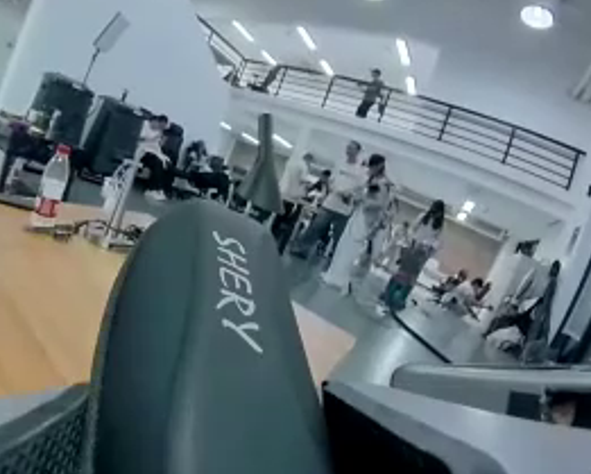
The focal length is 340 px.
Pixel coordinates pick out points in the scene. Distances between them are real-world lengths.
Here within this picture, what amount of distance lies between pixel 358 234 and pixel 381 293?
3.624 feet

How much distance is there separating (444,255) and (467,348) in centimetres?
281.3

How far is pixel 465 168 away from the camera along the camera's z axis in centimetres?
608.8

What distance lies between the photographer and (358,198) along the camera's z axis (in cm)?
380.8

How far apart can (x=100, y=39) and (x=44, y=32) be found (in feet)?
2.108

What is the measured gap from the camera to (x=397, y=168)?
654.4 cm

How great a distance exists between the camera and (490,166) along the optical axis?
19.400 feet

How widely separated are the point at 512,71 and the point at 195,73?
5.406m

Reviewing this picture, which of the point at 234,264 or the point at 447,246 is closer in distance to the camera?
the point at 234,264

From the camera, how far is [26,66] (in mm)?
2379

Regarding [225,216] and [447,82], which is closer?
[225,216]

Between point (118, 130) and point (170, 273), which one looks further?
point (118, 130)

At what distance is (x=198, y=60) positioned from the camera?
16.316 ft

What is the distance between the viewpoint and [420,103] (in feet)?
20.584

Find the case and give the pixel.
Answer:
[211,422]

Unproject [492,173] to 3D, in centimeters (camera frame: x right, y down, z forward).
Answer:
(353.6, -107.5, 592.4)

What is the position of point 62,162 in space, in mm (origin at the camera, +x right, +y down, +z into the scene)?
(-587, -192, 724)

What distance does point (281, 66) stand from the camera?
6.740 metres
